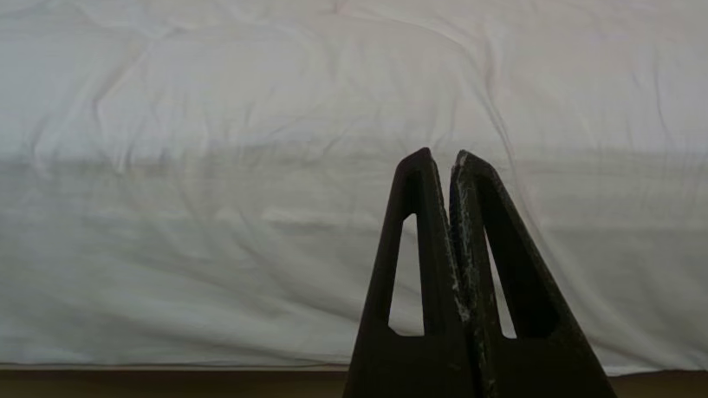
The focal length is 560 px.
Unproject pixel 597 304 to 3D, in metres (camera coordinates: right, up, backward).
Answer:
(0.198, -0.086, -0.440)

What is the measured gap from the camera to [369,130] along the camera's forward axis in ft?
1.342

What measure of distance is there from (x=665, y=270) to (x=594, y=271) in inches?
2.26

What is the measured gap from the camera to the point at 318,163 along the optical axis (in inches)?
16.47

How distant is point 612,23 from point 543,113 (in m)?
0.156

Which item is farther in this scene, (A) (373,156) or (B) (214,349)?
(B) (214,349)

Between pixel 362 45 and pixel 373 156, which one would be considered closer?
pixel 373 156

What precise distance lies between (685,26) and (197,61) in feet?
1.400

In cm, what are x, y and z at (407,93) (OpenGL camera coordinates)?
(4.1, 8.0, -41.9)

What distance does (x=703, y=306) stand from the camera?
43.7cm

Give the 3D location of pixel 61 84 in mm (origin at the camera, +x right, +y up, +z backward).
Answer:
(-233, 92, -468)

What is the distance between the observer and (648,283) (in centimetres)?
42.8

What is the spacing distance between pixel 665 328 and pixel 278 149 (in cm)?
35.2

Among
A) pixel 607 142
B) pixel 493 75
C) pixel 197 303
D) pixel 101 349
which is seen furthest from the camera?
pixel 101 349

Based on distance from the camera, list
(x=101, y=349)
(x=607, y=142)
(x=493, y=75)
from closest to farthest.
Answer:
(x=607, y=142) < (x=493, y=75) < (x=101, y=349)

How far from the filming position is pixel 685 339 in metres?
0.456

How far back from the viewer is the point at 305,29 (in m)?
0.492

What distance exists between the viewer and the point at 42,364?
0.556 metres

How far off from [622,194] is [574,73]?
0.340 feet

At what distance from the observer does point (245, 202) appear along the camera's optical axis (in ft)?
1.427

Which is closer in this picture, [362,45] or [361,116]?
[361,116]

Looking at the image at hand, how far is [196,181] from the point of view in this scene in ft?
1.423

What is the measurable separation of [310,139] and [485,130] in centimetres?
12.8
